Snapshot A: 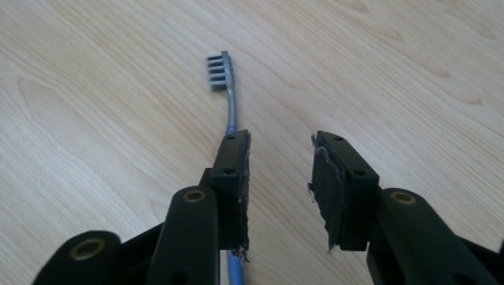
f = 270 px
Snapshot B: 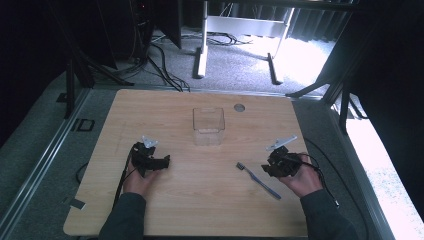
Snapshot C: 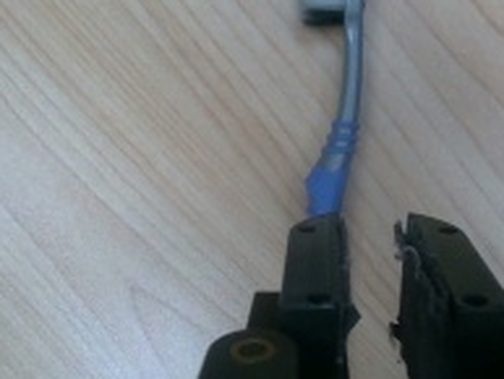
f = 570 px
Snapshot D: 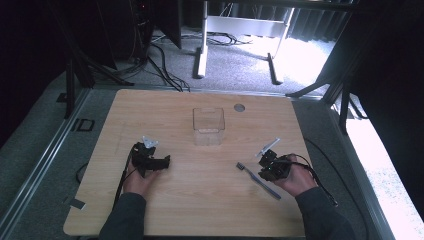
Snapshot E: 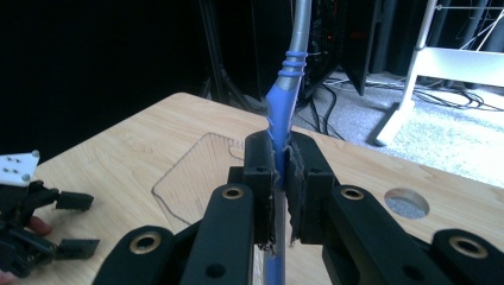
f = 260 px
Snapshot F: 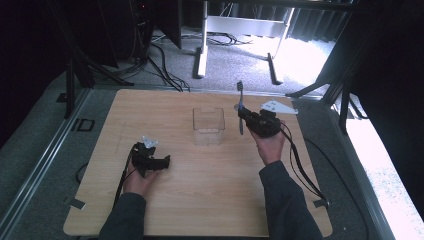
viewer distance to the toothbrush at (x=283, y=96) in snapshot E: 92mm
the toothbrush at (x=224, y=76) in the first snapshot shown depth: 190mm
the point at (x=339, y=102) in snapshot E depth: 1732mm
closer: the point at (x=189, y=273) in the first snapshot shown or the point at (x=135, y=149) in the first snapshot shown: the point at (x=189, y=273) in the first snapshot shown
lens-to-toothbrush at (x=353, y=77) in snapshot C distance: 154mm
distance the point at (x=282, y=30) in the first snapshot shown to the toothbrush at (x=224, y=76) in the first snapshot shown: 63mm
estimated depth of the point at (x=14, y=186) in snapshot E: 249mm
